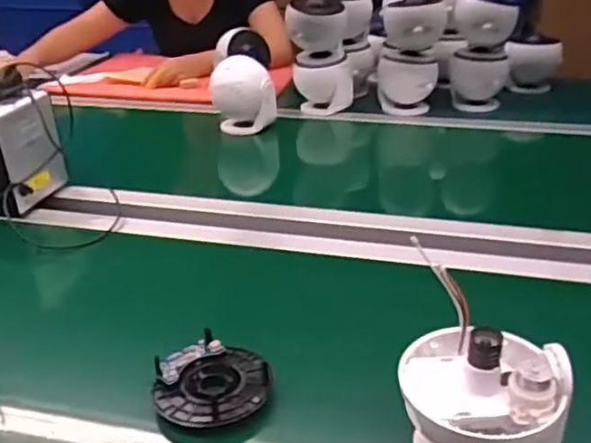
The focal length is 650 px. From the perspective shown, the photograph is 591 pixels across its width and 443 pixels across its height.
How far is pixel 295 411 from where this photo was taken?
1128 mm

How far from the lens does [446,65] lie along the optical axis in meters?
1.302

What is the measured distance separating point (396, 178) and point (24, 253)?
799 mm

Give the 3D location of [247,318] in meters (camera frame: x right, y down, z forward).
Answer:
(-0.084, 0.173, 1.150)

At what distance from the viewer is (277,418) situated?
1.117 metres

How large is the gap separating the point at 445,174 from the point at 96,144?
1.236 m

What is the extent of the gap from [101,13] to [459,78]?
95.6 cm

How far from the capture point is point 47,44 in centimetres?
164.8

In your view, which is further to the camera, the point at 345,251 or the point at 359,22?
the point at 359,22

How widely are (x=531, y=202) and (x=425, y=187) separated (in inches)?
10.57

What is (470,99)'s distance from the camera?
1310 mm

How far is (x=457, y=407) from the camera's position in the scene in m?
0.454

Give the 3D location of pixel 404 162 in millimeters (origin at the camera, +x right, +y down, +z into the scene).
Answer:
(241, -130, 1419)

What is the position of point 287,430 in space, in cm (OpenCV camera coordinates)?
(-1.3, 36.4, 111.7)

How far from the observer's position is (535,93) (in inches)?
55.01

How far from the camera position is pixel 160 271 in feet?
3.478

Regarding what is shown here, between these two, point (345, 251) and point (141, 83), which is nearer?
point (345, 251)

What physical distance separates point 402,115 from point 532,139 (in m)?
0.318

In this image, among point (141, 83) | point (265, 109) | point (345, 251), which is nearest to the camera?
point (345, 251)

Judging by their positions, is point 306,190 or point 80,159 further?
point 80,159

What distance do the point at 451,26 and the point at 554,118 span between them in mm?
321

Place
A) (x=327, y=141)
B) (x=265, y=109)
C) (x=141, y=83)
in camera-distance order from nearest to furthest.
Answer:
(x=265, y=109), (x=327, y=141), (x=141, y=83)

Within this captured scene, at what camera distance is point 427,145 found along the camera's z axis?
1.399m
